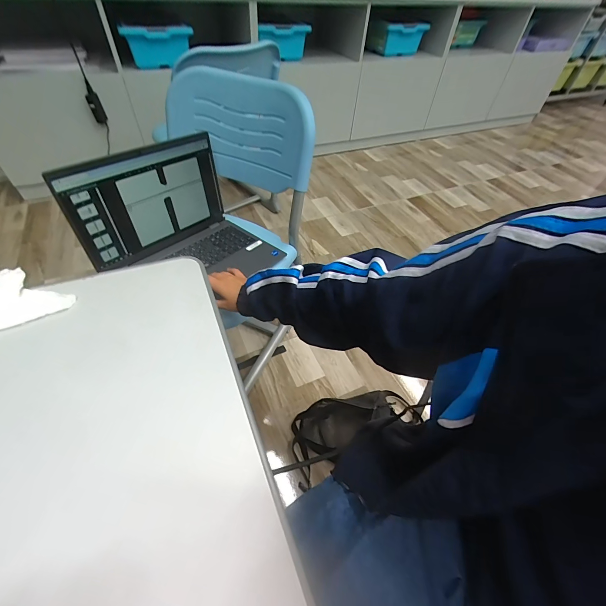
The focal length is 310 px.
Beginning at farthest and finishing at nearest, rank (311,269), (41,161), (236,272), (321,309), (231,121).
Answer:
(41,161) > (231,121) > (236,272) > (311,269) > (321,309)

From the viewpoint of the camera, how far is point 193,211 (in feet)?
2.572

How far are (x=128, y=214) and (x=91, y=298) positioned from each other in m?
0.430

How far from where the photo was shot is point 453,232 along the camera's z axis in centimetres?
156.0

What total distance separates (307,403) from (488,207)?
1.488 m

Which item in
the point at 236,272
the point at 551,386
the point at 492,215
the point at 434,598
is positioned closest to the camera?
the point at 551,386

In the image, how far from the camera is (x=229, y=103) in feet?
2.351

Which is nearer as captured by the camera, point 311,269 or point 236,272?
point 311,269

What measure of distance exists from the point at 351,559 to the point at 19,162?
1.830 meters

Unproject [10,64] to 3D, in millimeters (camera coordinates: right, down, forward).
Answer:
(-1059, -863, 1110)

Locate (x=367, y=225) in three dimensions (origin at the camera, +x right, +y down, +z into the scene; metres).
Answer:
(0.309, -0.370, 1.471)

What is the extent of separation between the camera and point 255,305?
544 mm

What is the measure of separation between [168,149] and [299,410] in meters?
0.737

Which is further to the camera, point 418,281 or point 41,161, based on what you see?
point 41,161

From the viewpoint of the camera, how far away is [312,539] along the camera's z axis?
33.7 cm

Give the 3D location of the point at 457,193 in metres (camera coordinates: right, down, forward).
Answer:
(0.868, -0.616, 1.723)

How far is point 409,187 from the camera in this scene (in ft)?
5.719

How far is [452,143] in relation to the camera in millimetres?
2299

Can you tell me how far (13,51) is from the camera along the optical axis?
1092mm

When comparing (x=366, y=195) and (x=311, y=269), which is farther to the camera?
(x=366, y=195)

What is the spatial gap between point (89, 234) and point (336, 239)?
3.184 ft

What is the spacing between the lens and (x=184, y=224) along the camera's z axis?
77.4 centimetres

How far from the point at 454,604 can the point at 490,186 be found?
2.087 m
